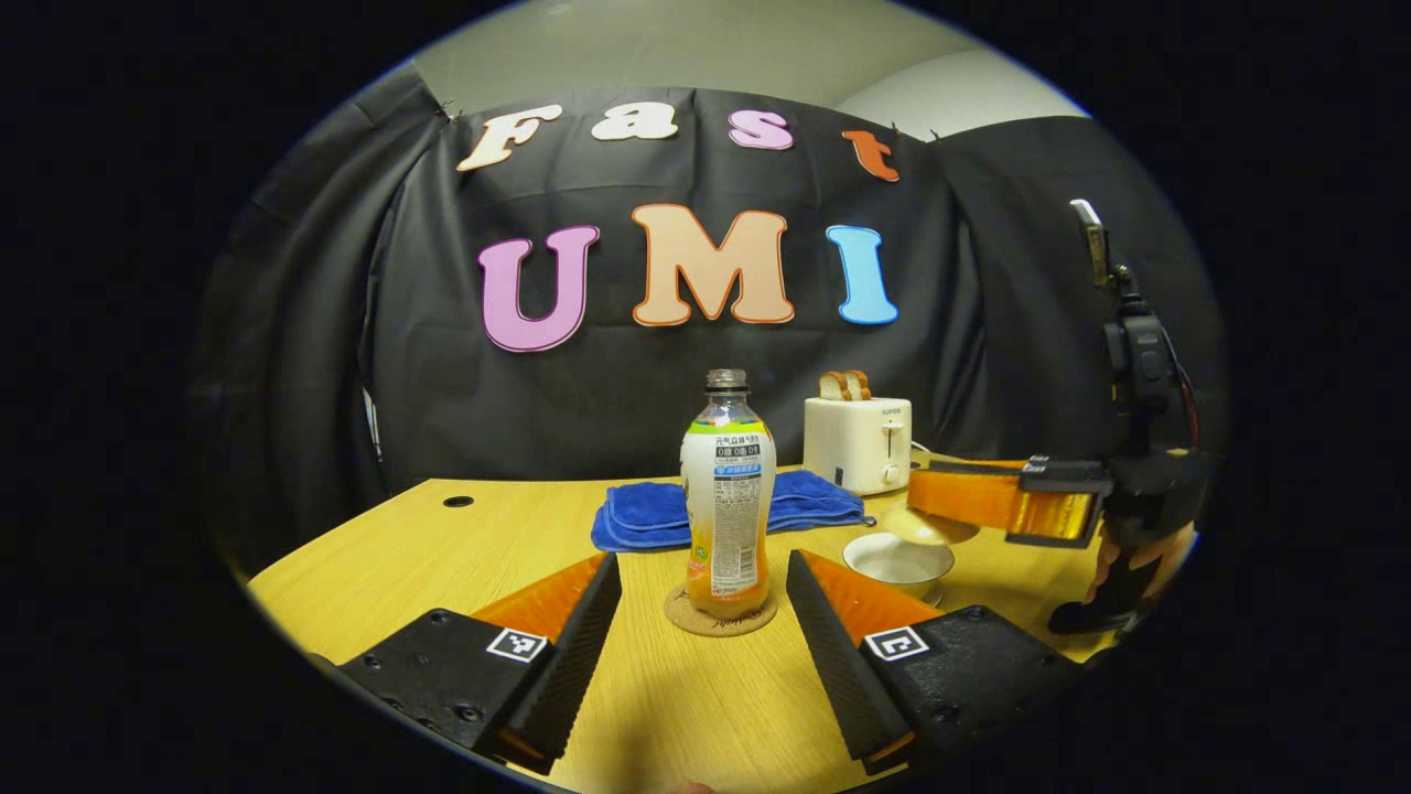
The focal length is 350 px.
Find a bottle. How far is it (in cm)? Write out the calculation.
Pixel: (728, 502)
Endpoints: (685, 497), (772, 498)
Apparent size = √((772 - 685)² + (498 - 497)²) = 87 px
True size ≈ 5.1 cm
Depth = focal length × true size / apparent size = 350 × 5.1 / 87 = 20.5 cm
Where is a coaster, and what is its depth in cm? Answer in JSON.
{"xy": [719, 629], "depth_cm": 19.5}
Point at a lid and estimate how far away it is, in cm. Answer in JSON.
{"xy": [933, 526], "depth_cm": 17.9}
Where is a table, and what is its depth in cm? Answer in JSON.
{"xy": [441, 551], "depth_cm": 27.0}
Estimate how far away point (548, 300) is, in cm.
62.3
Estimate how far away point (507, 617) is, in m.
0.08
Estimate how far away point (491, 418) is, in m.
0.60
